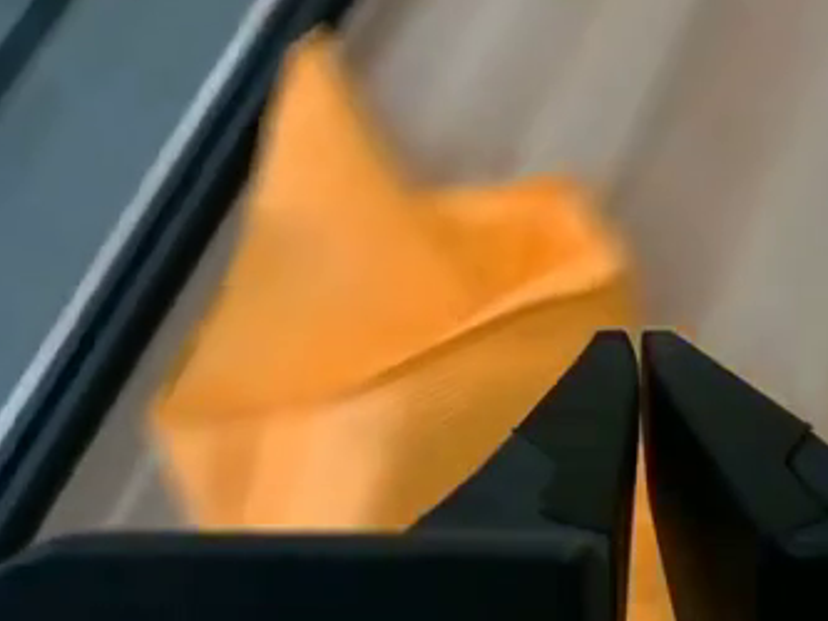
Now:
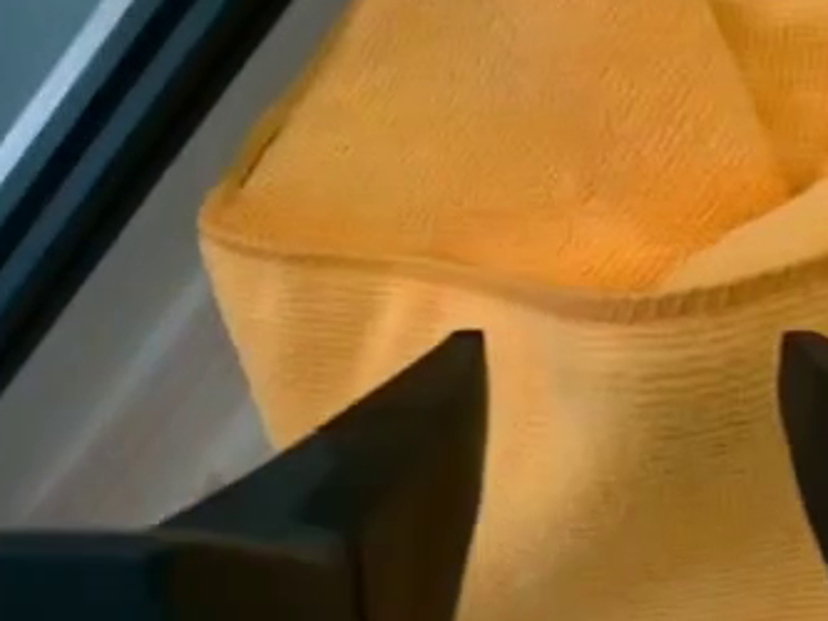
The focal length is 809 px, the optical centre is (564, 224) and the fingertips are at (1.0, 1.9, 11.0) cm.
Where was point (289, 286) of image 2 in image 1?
[211, 436]
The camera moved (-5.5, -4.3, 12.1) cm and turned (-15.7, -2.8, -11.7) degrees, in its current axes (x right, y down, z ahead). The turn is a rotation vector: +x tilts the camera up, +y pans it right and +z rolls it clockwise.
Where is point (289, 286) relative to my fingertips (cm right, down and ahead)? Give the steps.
In image 1: (211, 436)
Lens distortion: small
With the camera's turn undone = (211, 436) rotated by (15.7, 2.8, 11.7) degrees = (252, 141)
Parallax in y = 141 - 286 = -145 px
Pixels from centre = 141 - 224 = -83 px
Depth = (focal length · move down - pixels from centre · move ahead) / parallax = (809 · (-4.3) - (-83) · 12.1) / (-145) = (-3478.7 - (-1004.3)) / (-145) = -2474.4 / (-145) = 17.1 cm
Right of the camera = (x - centre x) · depth / focal length = (289 - 564) · 17.1 / 809 = -5.8 cm
Down from the camera = (y - centre y) · depth / focal length = (286 - 224) · 17.1 / 809 = 1.3 cm
From the fingertips = (right, down, depth) - fingertips = (-5.8, 1.3, 17.1) - (1.0, 1.9, 11.0) = (-6.8, -0.6, 6.1) cm
Would closing now pinch that exact spot? no
